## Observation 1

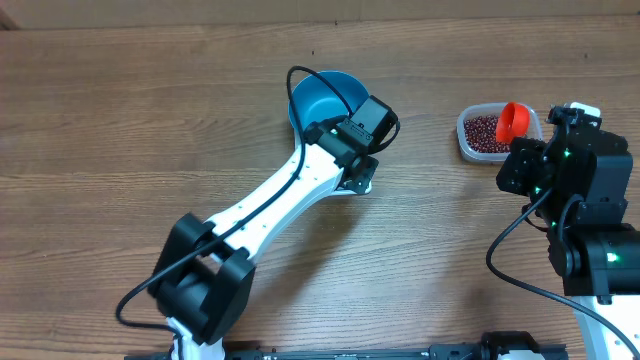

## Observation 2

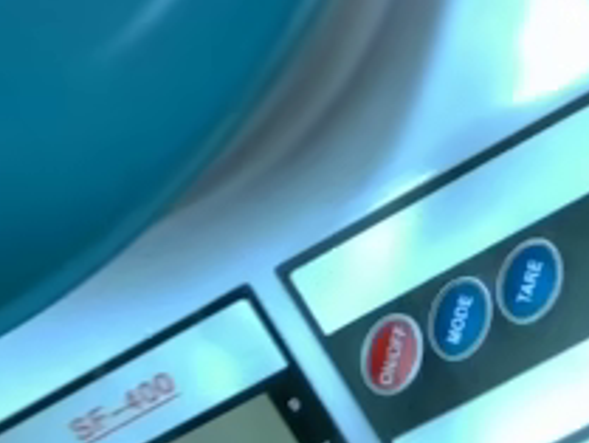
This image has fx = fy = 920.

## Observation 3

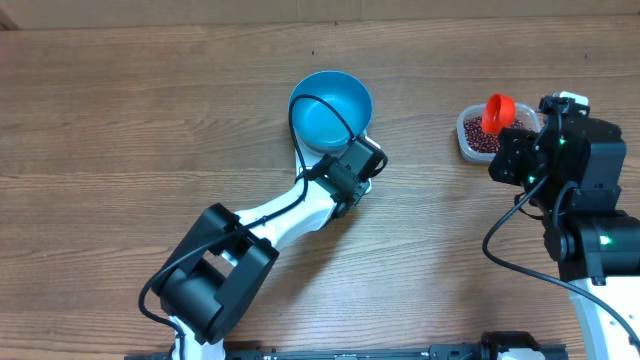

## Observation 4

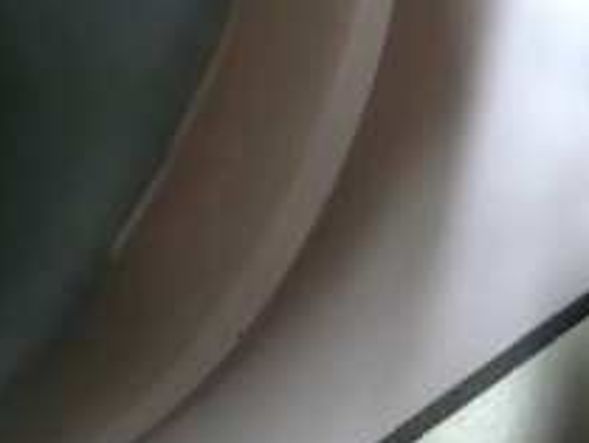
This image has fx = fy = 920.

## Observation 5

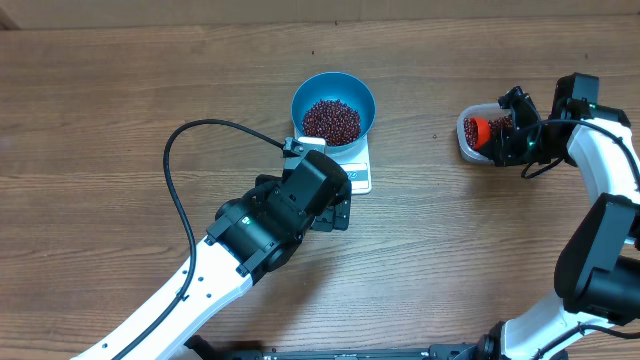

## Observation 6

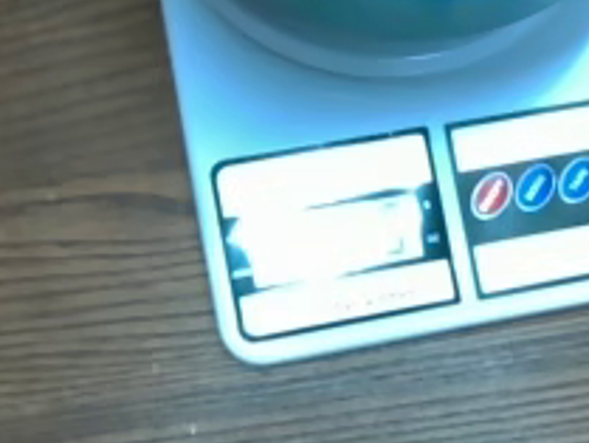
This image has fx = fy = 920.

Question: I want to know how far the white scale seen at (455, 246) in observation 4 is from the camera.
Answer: 0.093 meters

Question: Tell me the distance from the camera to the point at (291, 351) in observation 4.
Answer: 0.098 meters

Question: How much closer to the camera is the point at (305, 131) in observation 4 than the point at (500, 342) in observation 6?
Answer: 0.197 meters

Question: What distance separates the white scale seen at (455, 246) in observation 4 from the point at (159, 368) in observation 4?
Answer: 0.034 meters

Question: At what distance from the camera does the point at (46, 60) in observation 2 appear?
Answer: 0.158 meters

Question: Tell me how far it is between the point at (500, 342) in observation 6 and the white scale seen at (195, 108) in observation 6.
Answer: 0.121 meters

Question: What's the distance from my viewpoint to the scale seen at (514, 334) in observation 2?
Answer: 0.161 meters

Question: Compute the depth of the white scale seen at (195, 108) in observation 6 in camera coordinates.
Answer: 0.292 meters

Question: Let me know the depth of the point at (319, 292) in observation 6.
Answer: 0.281 meters

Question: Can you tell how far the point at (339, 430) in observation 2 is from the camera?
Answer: 0.170 meters

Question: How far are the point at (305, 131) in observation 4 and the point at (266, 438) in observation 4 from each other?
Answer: 0.033 meters

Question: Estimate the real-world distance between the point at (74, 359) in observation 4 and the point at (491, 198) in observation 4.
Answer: 0.048 meters

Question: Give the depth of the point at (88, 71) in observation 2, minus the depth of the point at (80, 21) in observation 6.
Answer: -0.170 meters

